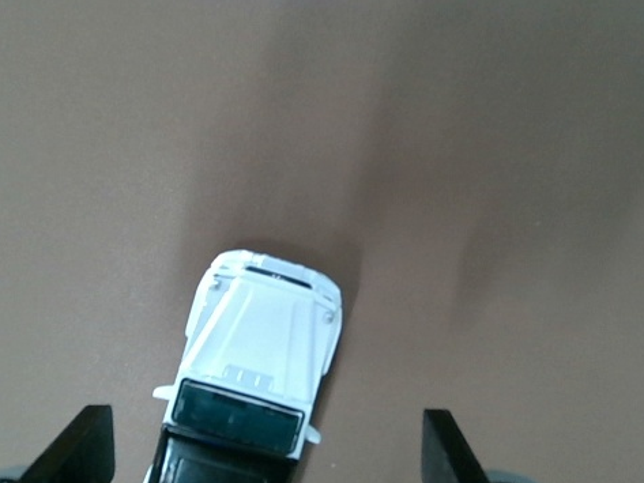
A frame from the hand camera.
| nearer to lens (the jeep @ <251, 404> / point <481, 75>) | the jeep @ <251, 404> |
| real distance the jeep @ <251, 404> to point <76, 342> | 3.3 in |
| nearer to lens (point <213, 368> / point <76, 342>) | point <213, 368> |
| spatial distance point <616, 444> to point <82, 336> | 8.5 in |
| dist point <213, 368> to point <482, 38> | 5.8 in |
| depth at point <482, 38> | 7.4 in |
